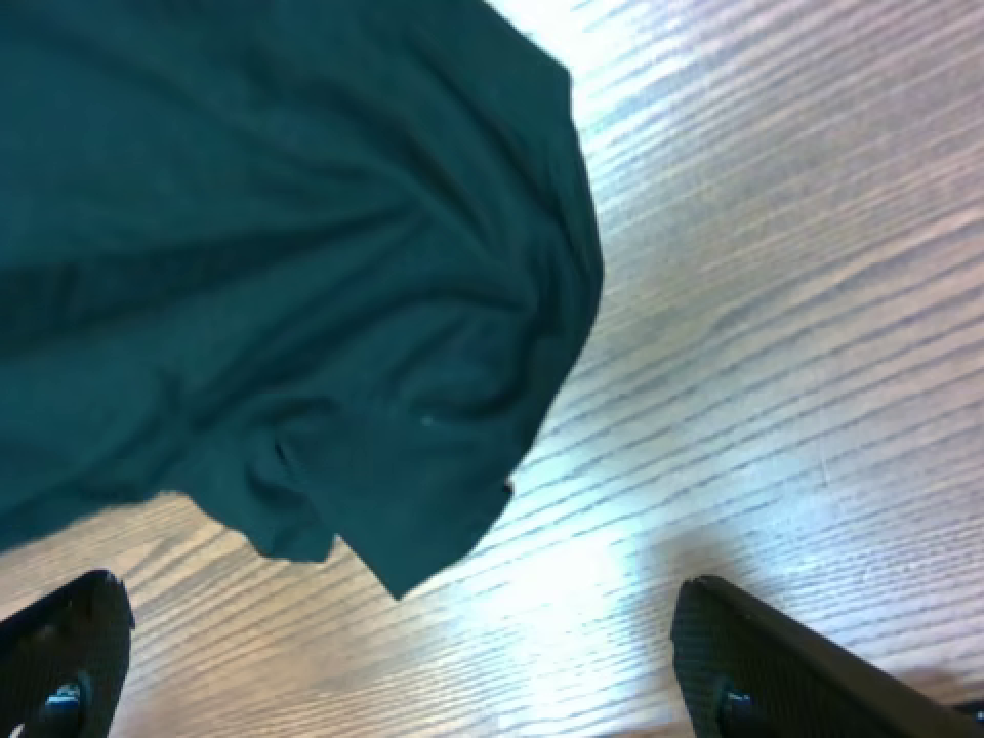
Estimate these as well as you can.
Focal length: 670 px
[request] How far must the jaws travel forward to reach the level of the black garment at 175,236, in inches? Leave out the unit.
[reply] 9.5
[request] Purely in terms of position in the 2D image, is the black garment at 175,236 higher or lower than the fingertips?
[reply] higher
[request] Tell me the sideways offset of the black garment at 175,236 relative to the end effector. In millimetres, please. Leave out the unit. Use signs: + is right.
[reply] -109
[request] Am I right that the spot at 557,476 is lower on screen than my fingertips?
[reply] no
